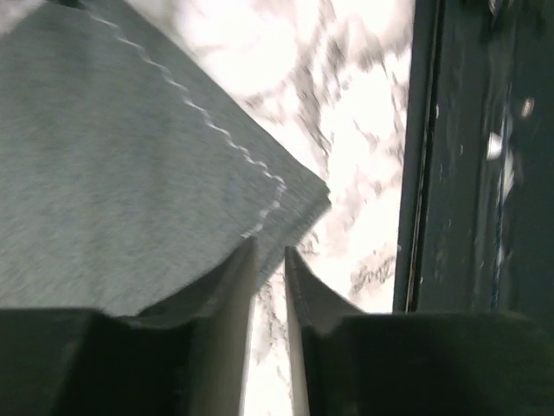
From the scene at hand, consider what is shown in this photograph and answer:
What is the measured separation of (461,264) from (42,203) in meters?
0.316

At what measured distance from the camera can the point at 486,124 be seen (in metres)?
0.279

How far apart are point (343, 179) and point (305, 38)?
11.9cm

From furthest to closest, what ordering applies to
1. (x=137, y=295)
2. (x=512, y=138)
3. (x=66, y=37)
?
(x=512, y=138), (x=66, y=37), (x=137, y=295)

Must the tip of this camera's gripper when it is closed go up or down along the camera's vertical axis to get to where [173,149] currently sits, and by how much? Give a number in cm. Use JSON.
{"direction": "up", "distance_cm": 6.5}

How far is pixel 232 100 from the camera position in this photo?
26.2cm

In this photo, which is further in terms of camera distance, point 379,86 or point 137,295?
point 379,86

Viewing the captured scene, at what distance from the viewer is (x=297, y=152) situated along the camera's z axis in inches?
10.39

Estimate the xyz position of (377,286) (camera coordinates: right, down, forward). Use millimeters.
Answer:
(75, 57, 258)

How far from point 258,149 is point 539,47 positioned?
0.260m

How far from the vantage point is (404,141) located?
27.2cm

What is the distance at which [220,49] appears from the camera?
0.266 meters

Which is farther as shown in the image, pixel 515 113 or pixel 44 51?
pixel 515 113

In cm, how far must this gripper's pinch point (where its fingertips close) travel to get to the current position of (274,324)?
11.7

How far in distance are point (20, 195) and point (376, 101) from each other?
0.907 feet

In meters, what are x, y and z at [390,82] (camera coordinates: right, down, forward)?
(0.091, -0.106, 0.276)

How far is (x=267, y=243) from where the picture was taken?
0.246 meters

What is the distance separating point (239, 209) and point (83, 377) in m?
0.215

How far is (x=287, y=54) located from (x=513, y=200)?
217mm

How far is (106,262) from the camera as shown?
0.236 metres

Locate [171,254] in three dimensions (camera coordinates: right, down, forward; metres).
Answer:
(-0.076, 0.030, 0.240)

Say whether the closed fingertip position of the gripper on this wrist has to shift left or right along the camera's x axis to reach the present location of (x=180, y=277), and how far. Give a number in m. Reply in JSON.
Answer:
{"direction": "left", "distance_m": 0.063}

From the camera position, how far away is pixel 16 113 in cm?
24.6

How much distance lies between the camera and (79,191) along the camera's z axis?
0.241 meters

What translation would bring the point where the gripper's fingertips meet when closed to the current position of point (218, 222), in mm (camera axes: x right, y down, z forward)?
(-38, -11, 97)

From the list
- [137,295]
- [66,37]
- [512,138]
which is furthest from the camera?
[512,138]
